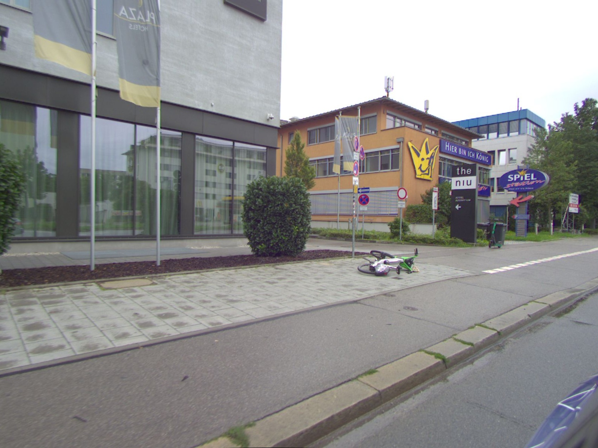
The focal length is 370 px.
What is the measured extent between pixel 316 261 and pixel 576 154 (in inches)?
1594

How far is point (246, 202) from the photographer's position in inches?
409

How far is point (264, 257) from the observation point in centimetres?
975

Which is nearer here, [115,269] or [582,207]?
[115,269]

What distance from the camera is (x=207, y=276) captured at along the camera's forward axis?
699cm

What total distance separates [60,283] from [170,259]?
3.70m

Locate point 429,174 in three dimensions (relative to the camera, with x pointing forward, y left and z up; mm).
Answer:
(30604, -10436, 3820)

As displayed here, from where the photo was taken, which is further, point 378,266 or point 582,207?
point 582,207

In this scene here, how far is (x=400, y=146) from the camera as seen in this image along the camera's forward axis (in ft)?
94.3

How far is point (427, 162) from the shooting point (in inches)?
1191

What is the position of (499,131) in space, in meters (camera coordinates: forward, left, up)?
(51.55, -26.64, 11.96)

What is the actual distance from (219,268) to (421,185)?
25275mm

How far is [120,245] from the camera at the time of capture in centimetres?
1147

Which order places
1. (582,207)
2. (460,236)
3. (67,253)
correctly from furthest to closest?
1. (582,207)
2. (460,236)
3. (67,253)

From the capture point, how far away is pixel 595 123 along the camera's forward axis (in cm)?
4164

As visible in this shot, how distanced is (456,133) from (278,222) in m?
34.2

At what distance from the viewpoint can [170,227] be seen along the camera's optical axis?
1624 centimetres

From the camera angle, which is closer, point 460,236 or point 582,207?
point 460,236

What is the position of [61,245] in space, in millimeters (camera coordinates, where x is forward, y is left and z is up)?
(10293, 6890, -588)

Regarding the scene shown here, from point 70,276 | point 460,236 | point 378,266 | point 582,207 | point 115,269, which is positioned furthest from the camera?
point 582,207

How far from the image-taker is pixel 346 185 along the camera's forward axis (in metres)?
32.3

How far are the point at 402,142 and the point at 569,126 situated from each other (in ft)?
69.8

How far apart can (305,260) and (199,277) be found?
3.30m
